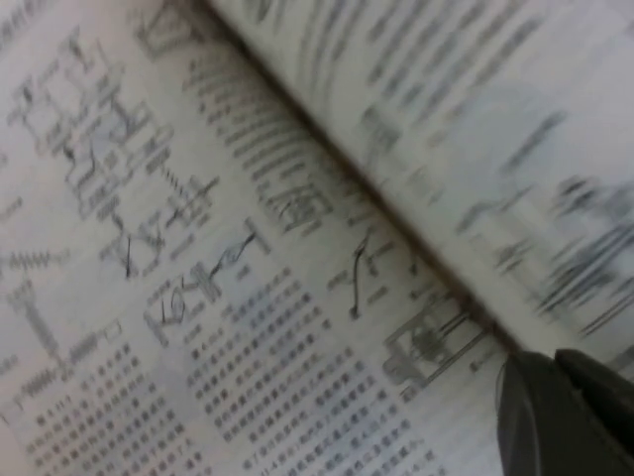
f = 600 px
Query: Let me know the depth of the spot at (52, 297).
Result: I'd estimate 209 mm.
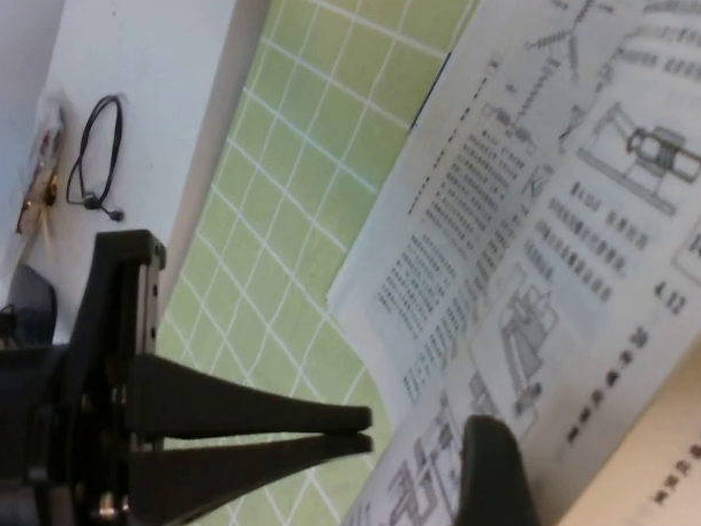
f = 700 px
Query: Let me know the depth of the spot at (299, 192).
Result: I'd estimate 472 mm.
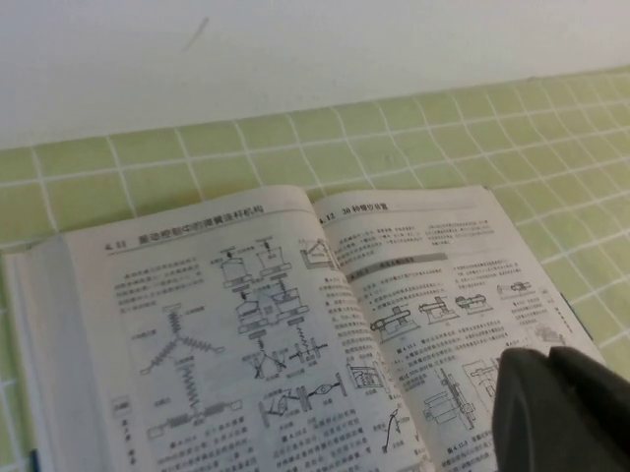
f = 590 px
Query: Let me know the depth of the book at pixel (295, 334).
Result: I'd estimate 360 mm.
